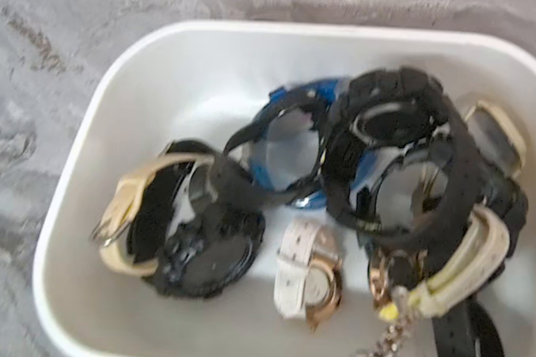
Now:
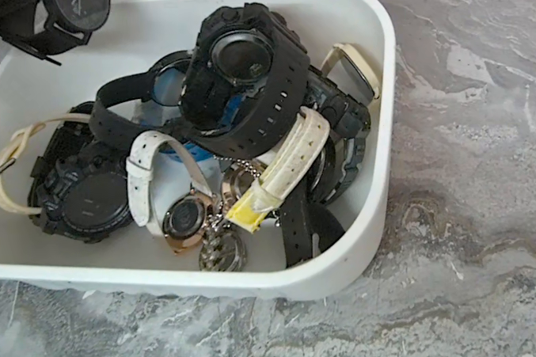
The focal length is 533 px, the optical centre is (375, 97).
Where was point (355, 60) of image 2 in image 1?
[501, 121]
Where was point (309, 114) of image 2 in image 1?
[489, 219]
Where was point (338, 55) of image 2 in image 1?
[480, 113]
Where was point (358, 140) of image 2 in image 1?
[514, 227]
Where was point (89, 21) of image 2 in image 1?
moved
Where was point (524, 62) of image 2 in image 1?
out of view
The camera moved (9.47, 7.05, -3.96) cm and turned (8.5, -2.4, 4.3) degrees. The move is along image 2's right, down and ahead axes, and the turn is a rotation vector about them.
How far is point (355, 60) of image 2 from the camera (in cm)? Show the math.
In image 1: (501, 121)
Lens distortion: small
Without the rotation = (501, 121) rotated by (-8.5, 2.4, -4.3) degrees = (532, 191)
Disparity in x = 532 - 355 = 177 px
Pixels from centre = 532 - 375 = 157 px
Depth = (focal length * move right - pixels from centre * move ahead) / disparity = (533 * 9.47 - 157 * (-3.96)) / 177 = (5047.51 - (-621.72)) / 177 = 5669.23 / 177 = 32.0 cm
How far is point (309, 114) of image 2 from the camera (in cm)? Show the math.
In image 1: (489, 219)
Lens distortion: small, but non-square pixels can throw off triangulation
Depth by eye ≈ 25.5 cm
